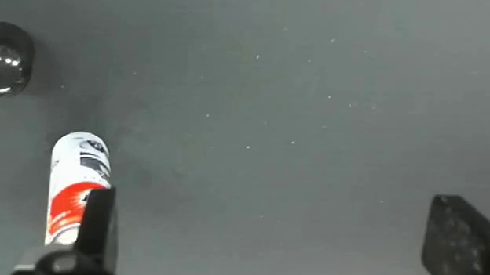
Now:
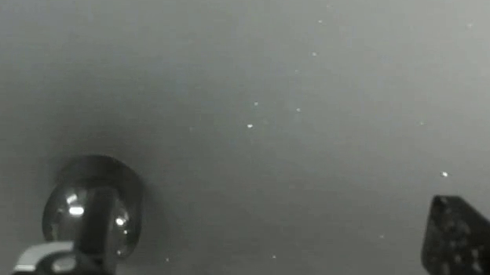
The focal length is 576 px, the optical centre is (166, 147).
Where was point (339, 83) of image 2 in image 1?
out of view
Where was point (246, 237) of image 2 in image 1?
[113, 62]
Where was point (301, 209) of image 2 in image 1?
[146, 36]
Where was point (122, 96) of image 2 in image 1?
out of view
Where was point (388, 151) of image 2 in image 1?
out of view
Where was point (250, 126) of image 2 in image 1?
out of view
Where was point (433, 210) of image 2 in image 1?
on the gripper
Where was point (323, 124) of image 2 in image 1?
out of view
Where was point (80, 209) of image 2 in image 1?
out of view
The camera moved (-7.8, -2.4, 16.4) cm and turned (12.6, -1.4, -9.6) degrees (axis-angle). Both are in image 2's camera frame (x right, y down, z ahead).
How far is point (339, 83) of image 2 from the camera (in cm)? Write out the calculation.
Same point in image 1: out of view, so can't triangulate
Depth by eye ~ 32.0 cm
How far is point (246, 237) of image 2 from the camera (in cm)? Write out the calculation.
Same point in image 1: (113, 62)
Lens distortion: small
Corrected for the turn = (113, 62) rotated by (-12.6, 1.4, 9.6) degrees = (132, 182)
Parallax in x = 132 - 246 = -114 px
Pixels from centre = 132 - 166 = -34 px
Depth = (focal length * move right - pixels from centre * move ahead) / parallax = (576 * (-7.8) - (-34) * 16.4) / (-114) = (-4492.8 - (-557.6)) / (-114) = -3935.2 / (-114) = 34.5 cm
